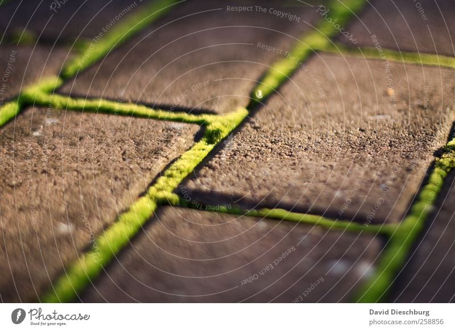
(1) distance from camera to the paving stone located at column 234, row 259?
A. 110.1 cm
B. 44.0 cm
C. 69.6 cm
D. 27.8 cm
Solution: D. 27.8 cm
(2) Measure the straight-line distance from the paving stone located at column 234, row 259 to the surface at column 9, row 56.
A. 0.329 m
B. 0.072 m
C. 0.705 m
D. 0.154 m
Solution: D. 0.154 m
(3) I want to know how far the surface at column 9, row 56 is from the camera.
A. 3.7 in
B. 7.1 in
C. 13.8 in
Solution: C. 13.8 in
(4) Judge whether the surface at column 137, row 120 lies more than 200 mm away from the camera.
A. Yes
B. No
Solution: A. Yes
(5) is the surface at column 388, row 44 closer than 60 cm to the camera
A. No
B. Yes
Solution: B. Yes
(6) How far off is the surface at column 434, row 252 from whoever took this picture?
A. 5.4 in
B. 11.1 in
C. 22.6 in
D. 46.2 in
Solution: B. 11.1 in
